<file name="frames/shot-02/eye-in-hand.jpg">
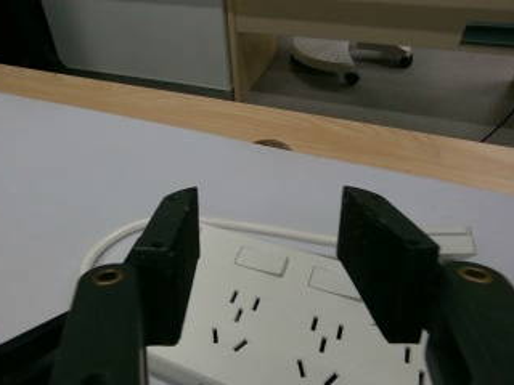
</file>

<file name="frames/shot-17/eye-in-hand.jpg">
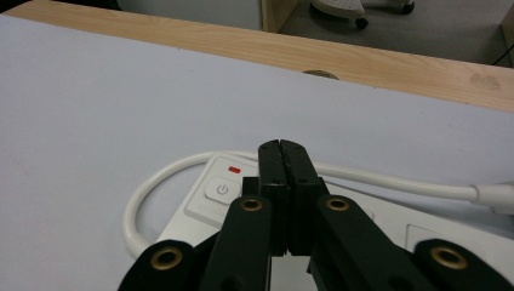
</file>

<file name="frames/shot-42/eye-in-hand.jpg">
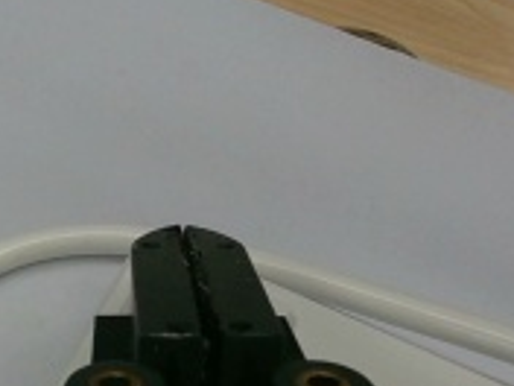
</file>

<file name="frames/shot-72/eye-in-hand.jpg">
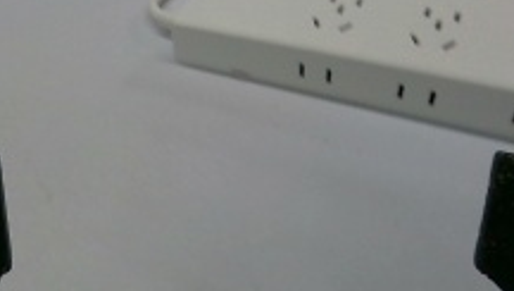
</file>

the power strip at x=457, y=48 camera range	0.23 m
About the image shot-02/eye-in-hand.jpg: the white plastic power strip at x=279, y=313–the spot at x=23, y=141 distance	0.32 m
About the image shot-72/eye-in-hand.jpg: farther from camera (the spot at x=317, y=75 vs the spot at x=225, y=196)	The spot at x=317, y=75
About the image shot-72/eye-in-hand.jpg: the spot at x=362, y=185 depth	0.21 m
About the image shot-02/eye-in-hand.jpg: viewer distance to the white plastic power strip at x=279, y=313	0.18 m
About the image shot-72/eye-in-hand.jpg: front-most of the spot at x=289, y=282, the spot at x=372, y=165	The spot at x=289, y=282
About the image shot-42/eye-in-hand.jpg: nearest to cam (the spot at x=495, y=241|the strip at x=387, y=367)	The strip at x=387, y=367
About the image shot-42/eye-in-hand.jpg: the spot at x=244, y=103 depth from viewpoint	0.19 m
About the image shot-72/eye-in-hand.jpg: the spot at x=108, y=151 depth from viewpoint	0.22 m
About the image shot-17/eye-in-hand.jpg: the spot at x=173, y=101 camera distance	0.23 m
